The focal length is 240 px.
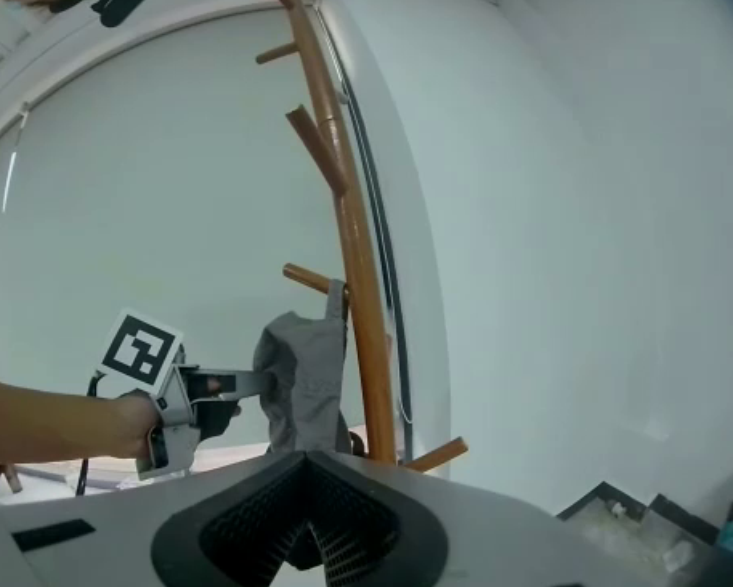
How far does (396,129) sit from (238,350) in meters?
0.77

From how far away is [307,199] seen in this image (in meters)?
0.73

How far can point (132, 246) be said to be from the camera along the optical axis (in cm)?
56.9

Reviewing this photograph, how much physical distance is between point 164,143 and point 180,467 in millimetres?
983

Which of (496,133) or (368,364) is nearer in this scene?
(368,364)

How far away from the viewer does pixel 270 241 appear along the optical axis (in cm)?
69.5

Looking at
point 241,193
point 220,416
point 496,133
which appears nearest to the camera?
point 220,416

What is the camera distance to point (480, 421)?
22.61 inches

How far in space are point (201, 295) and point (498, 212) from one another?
2.798ft

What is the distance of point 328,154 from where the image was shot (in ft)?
0.67

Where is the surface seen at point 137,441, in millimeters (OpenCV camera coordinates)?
(-223, 144, 145)

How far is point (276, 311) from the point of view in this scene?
2.268 ft

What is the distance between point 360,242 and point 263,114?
2.641 ft

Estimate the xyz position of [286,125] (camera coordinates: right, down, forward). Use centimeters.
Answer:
(-24.4, -57.8, 72.5)

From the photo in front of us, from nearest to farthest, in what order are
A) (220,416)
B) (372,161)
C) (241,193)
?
(220,416) < (241,193) < (372,161)

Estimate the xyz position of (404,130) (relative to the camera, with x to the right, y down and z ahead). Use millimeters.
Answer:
(108, -408, 574)

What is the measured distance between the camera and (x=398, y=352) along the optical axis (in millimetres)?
789

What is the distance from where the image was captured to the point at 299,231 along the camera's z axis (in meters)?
0.72

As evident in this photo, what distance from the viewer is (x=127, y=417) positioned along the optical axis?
0.14m

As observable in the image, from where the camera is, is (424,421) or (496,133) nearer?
(496,133)

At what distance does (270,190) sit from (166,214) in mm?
352

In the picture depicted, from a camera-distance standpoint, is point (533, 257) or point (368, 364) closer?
point (368, 364)

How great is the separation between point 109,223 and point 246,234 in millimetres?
518
